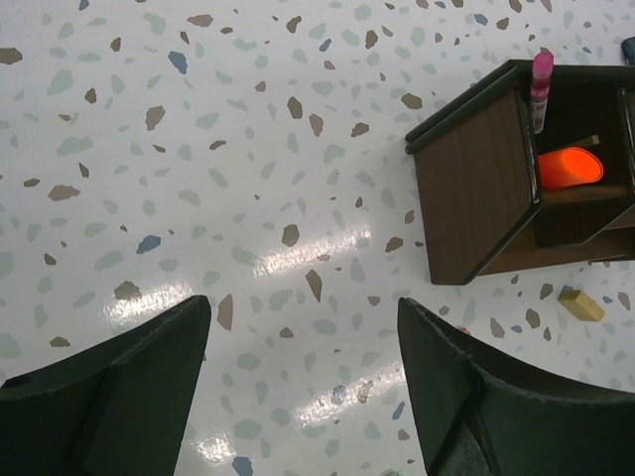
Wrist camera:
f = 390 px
point (161, 109) depth (from camera): 312 millimetres
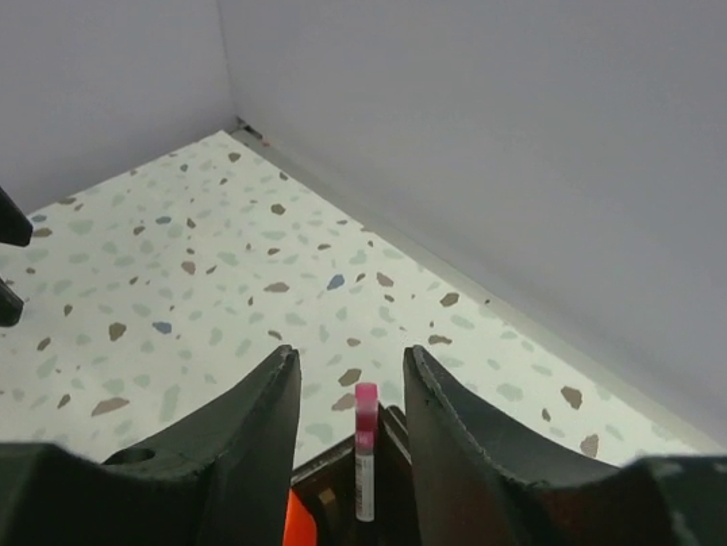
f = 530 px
point (714, 327) depth (from camera): 355 millimetres
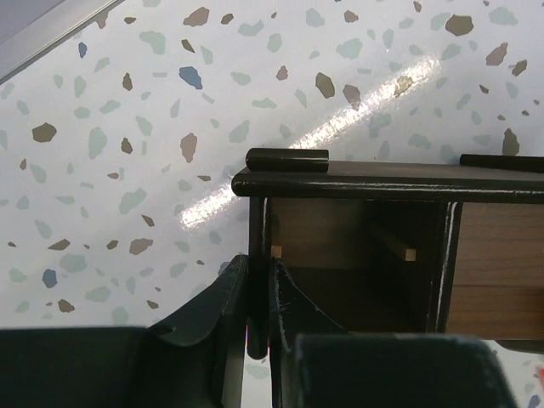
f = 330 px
point (207, 218) depth (from camera): 267 millimetres
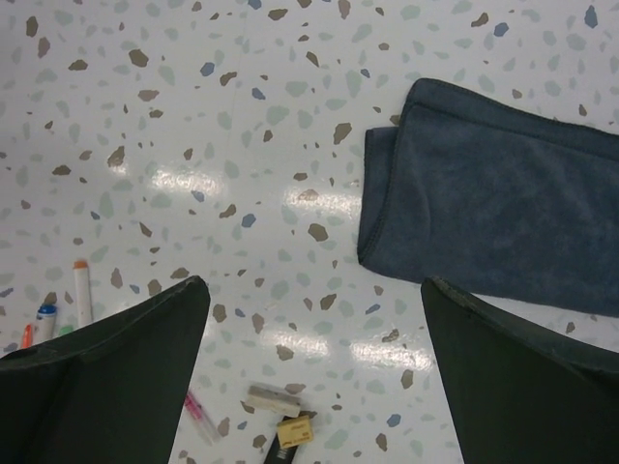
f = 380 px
point (127, 145) depth (from camera): 384 millimetres
